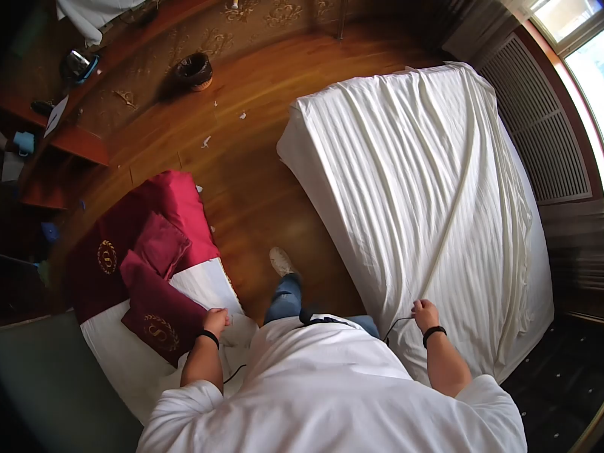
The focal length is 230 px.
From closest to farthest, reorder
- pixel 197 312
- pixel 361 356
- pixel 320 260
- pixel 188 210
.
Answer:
pixel 361 356, pixel 197 312, pixel 188 210, pixel 320 260

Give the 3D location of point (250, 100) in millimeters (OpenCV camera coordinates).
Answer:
(-365, -847, 1382)

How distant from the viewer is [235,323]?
1.03 metres

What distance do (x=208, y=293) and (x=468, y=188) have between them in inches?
52.23

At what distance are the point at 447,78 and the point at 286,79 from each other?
1051 mm

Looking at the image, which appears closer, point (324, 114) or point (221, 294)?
point (324, 114)

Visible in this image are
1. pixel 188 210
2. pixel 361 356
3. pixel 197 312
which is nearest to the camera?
pixel 361 356

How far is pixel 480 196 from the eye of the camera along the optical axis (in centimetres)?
88.9

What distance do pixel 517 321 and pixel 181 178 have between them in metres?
2.06

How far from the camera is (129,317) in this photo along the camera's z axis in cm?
85.4

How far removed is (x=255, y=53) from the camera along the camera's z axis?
4.610 feet

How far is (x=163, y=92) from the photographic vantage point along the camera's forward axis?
4.362 ft

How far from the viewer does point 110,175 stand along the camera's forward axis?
4.849 ft

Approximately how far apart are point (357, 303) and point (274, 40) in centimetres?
192.9

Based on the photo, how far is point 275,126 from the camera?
1403 mm

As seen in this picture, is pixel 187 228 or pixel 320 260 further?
pixel 320 260

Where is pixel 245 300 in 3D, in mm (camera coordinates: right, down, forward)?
(-367, 470, 1403)

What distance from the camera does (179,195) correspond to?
1033 millimetres

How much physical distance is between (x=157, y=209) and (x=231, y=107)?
2.925 feet

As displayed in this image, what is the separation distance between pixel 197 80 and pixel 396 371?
1825 millimetres

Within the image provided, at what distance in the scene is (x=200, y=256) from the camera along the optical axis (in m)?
1.03

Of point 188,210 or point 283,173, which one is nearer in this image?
point 188,210

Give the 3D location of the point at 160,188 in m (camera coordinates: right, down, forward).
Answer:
(-0.692, -0.180, 0.972)
